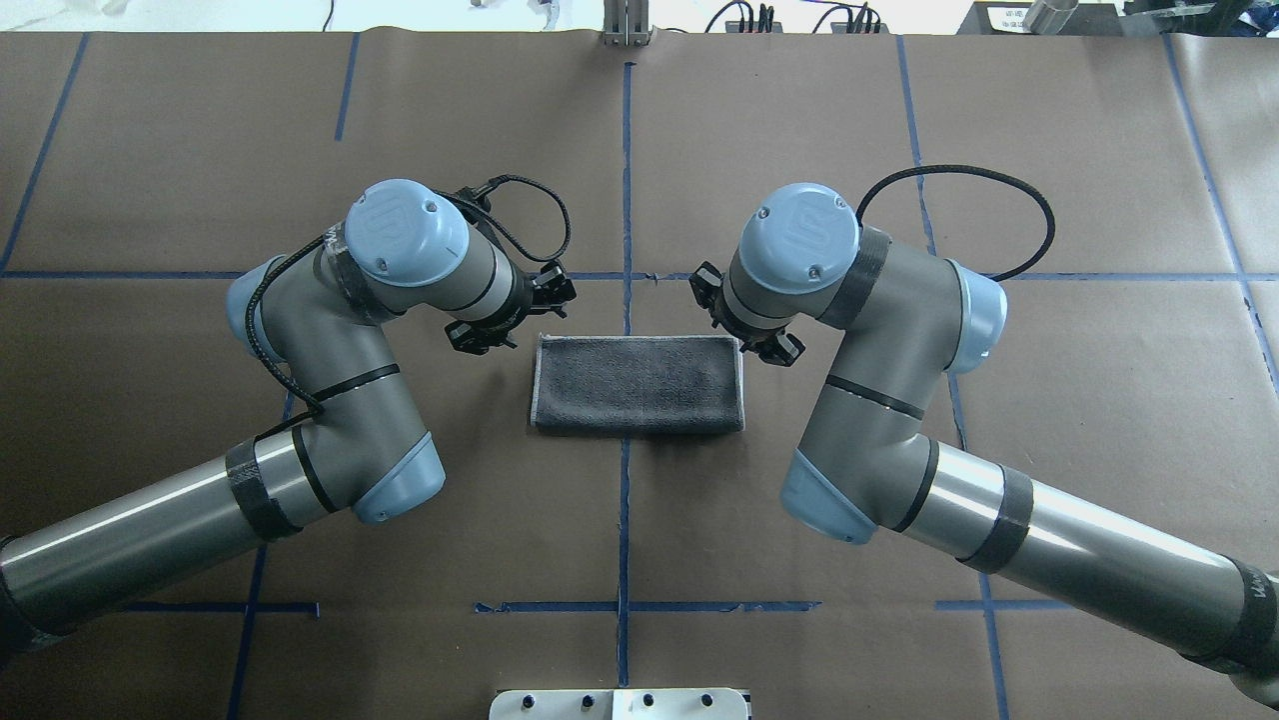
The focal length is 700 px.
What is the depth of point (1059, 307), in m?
0.891
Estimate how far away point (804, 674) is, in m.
0.734
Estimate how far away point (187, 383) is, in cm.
83.6
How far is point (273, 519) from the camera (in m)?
0.516
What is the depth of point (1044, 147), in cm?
97.8
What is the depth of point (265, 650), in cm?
73.7
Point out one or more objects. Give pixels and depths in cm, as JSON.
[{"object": "pink towel grey back", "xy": [604, 384], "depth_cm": 83.6}, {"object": "aluminium frame post", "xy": [626, 22], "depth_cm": 99.2}]
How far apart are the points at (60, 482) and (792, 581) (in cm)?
83.1
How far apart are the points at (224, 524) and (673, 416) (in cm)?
46.5
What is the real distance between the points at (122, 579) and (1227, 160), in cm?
134.4
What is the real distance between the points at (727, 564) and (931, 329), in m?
0.388
